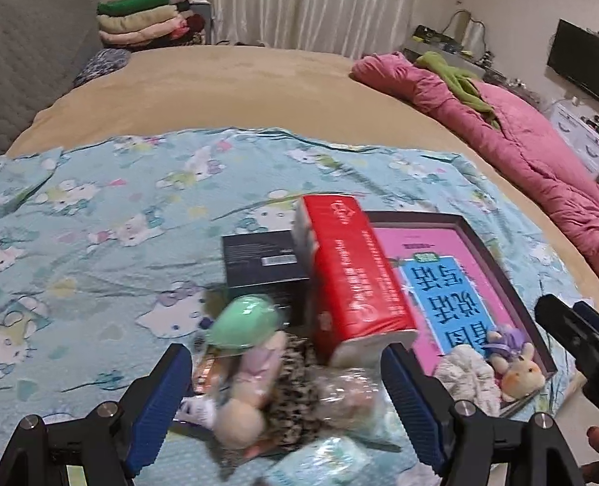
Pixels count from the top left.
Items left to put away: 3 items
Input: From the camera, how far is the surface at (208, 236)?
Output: approximately 376 mm
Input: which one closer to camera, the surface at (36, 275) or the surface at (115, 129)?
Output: the surface at (36, 275)
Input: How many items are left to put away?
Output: 3 items
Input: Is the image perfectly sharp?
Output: No, it looks somewhat soft and blurry, especially around the items near the gripper.
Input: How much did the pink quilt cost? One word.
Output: Unknown
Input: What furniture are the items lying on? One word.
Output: Bed
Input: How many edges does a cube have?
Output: A cube has 12 edges.
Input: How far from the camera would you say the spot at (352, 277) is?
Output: approximately 248 mm
